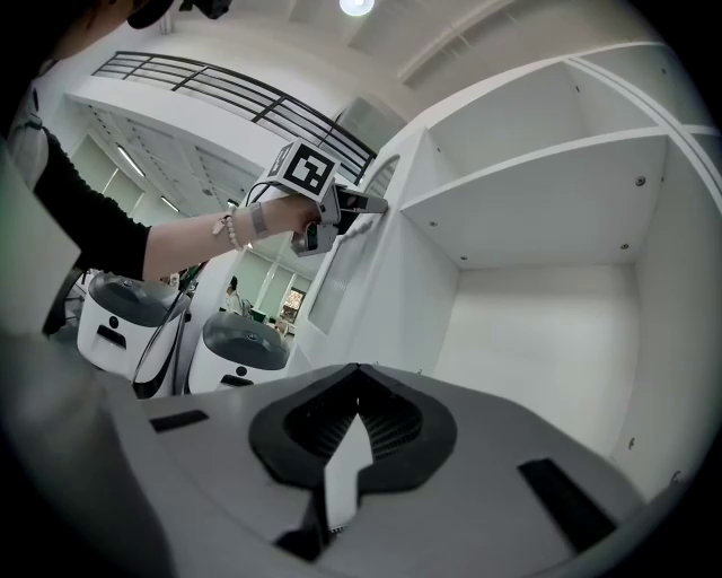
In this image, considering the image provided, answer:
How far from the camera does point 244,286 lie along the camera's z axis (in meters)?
4.704

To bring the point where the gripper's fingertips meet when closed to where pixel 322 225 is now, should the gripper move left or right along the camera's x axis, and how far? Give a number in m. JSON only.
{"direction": "left", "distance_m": 0.050}

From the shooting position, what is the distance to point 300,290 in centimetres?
559.2

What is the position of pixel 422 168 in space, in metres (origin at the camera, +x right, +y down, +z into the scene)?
(0.141, -0.257, 0.328)

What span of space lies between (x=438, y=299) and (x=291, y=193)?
339 millimetres

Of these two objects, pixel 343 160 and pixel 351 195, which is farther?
pixel 343 160

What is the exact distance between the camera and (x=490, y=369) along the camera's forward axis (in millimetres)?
257

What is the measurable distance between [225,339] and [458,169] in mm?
1154

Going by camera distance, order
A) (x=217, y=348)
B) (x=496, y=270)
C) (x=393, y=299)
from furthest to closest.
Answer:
(x=217, y=348), (x=496, y=270), (x=393, y=299)

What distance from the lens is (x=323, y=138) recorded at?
1830 millimetres

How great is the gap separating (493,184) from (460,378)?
34.9cm

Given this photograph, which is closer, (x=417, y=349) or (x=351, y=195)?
(x=351, y=195)

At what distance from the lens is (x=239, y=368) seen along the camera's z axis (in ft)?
2.189

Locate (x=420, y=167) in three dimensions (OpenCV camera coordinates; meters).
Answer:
(0.134, -0.256, 0.324)

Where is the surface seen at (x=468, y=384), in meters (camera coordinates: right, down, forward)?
(0.217, 0.202, 0.276)

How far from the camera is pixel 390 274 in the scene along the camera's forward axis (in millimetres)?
276

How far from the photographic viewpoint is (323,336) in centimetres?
30.5

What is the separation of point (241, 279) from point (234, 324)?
4894 mm

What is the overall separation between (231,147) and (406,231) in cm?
204.5

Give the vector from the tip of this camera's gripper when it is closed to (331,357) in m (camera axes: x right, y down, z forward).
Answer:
(-0.038, 0.063, 0.145)

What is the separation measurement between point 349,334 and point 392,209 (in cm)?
22.8

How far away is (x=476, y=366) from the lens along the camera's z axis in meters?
0.280

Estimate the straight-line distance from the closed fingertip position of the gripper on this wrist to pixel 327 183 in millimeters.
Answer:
211

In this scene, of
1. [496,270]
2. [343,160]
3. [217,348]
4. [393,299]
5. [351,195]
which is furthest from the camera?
[343,160]

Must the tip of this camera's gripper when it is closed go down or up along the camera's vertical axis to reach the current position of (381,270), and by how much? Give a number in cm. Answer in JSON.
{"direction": "up", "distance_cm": 7.3}

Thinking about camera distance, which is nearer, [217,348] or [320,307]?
[320,307]

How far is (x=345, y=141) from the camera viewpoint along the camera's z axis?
1985 millimetres
